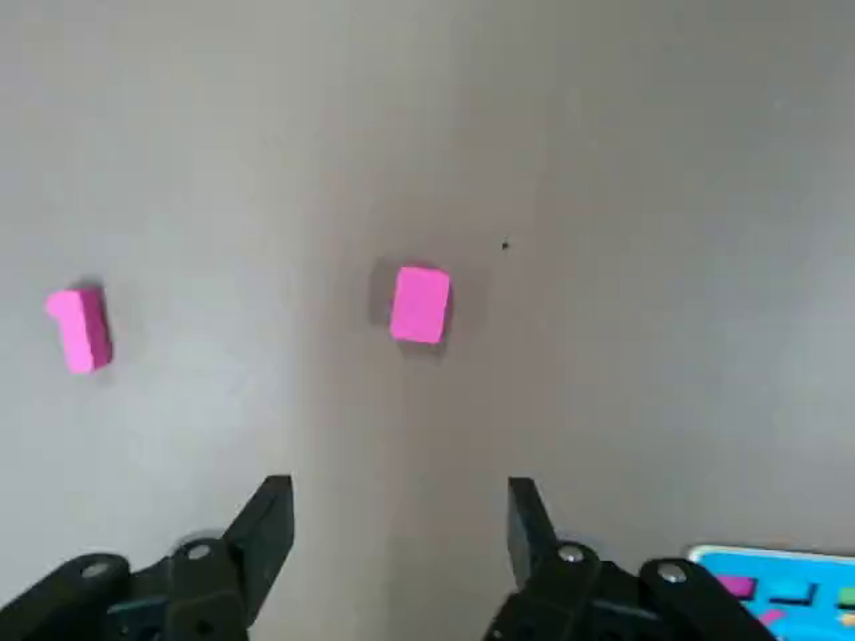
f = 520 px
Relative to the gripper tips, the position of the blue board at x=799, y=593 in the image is lower.
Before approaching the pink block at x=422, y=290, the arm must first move 0.1 inches right and 2.2 inches up.
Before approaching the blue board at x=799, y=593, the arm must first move 8.0 inches right and 4.2 inches down.
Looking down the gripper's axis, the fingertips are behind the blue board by 4.3 inches.
